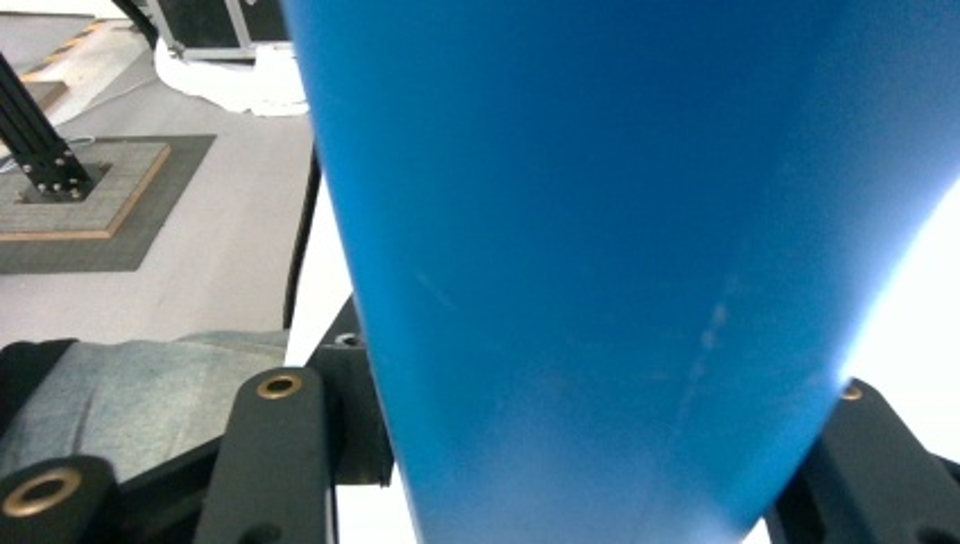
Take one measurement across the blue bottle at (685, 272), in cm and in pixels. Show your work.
Actual size ≈ 5.0 cm
Endpoints: (352, 272), (888, 272)
Size in the image = 888 - 352 = 536 px
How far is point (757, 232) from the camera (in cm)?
4.0
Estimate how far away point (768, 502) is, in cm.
6.8
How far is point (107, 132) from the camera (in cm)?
162.4
